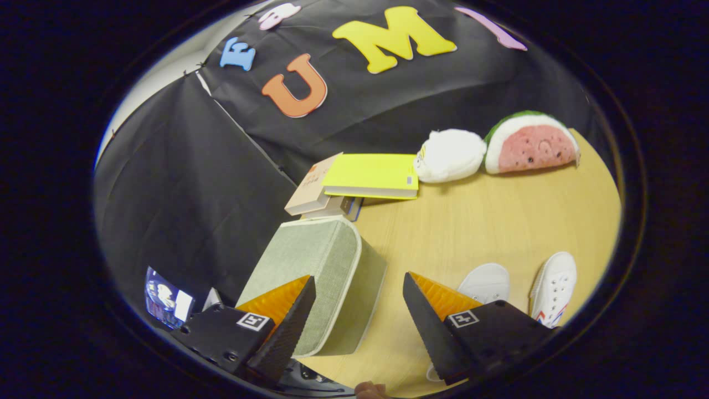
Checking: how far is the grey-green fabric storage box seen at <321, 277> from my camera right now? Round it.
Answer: It's roughly 8 in from the lens.
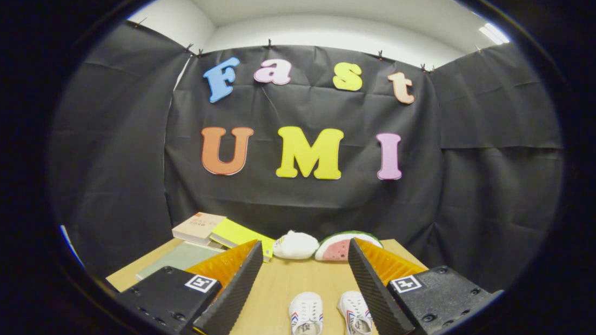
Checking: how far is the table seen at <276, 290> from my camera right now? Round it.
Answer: It's roughly 15 in from the lens.
